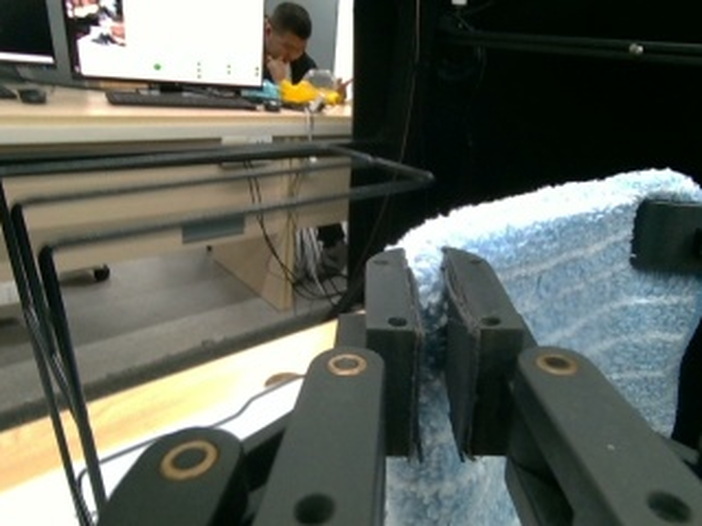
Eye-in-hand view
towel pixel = (578, 296)
